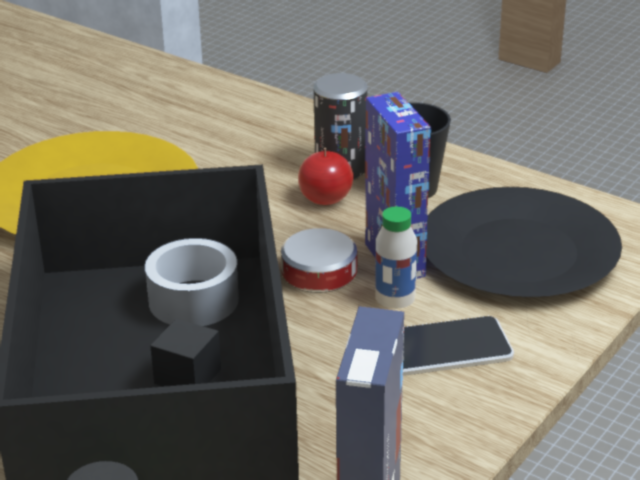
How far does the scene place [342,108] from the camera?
1.632m

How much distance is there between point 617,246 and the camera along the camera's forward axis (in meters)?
1.531

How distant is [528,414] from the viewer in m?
1.321

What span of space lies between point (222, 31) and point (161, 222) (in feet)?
7.561

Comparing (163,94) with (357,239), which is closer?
(357,239)

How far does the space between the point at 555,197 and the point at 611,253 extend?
0.421ft

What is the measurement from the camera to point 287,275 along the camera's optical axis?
4.923ft

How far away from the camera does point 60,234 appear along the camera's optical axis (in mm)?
1505

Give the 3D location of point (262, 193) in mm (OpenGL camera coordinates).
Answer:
(-61, 49, -1443)

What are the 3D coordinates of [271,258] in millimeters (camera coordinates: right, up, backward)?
(-48, -18, -1339)

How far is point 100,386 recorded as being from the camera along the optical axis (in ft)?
4.466

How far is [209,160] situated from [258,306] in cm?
33.2

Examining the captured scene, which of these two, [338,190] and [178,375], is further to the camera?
[338,190]

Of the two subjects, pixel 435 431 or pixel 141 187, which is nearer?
pixel 435 431

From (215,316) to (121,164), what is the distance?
0.365 m

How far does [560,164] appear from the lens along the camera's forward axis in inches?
122.53

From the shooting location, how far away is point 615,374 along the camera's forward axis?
2.476 meters

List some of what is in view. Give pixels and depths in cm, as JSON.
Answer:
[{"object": "can", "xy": [341, 118], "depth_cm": 164.0}, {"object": "phone", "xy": [454, 345], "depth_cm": 140.0}]
